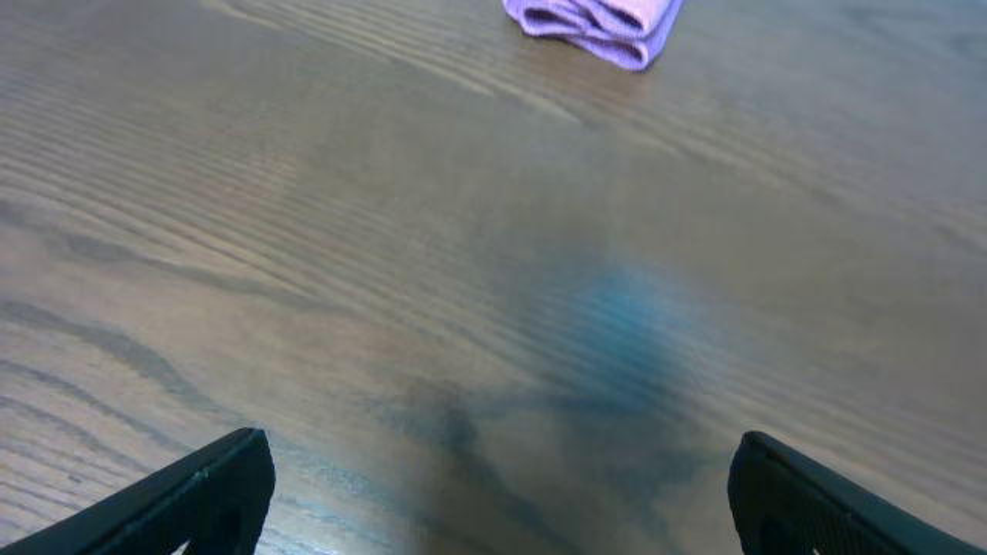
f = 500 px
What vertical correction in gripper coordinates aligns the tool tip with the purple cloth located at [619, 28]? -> Up: 3.0 inches.
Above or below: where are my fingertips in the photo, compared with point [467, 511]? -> Above.
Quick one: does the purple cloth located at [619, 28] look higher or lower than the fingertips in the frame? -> Higher.
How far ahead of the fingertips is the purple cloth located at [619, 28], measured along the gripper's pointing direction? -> Approx. 12.4 inches.
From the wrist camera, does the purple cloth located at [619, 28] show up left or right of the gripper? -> Right.
